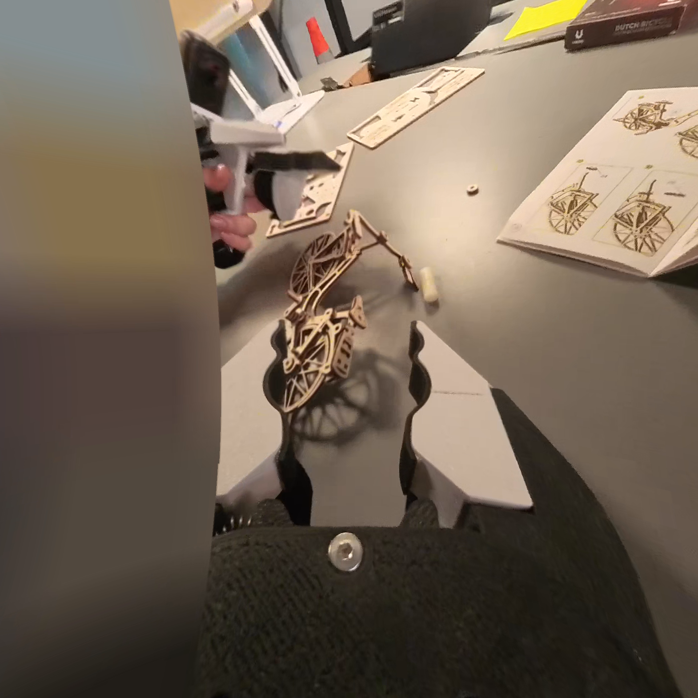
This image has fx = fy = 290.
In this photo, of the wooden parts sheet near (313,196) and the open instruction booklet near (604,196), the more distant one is the wooden parts sheet.
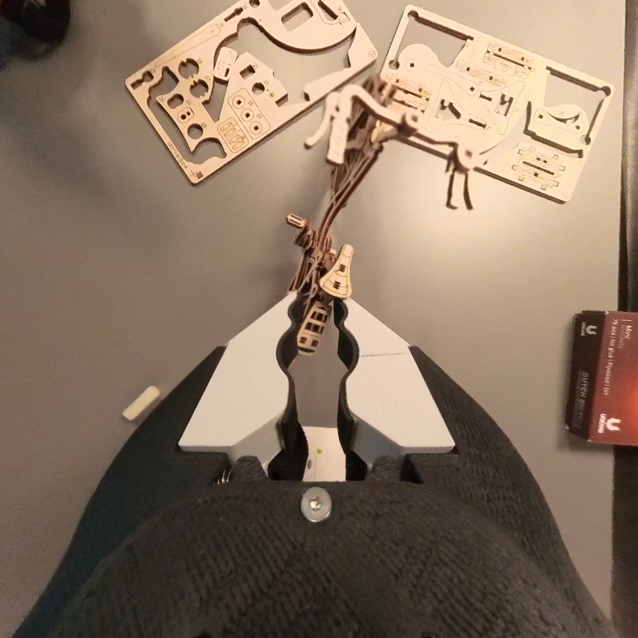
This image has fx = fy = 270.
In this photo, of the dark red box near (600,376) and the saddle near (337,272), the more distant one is the dark red box.
